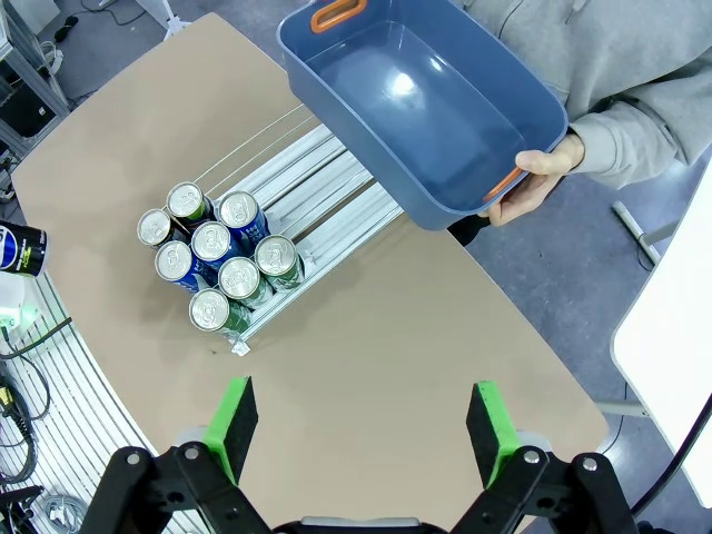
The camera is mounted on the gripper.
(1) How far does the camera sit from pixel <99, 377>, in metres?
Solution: 0.688 metres
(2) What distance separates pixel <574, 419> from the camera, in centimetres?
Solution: 59.2 centimetres
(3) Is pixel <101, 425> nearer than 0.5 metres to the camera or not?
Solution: no
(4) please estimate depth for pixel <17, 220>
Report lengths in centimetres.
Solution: 146.3 centimetres
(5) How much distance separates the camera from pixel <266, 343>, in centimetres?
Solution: 59.6 centimetres
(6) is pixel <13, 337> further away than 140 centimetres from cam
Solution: no
